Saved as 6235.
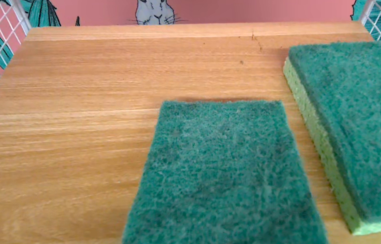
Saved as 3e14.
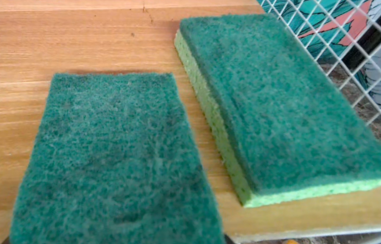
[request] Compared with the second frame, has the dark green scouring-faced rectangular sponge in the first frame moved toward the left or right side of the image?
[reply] right
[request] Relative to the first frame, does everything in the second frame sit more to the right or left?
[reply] left
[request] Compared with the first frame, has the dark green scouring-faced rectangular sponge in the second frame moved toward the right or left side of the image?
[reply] left
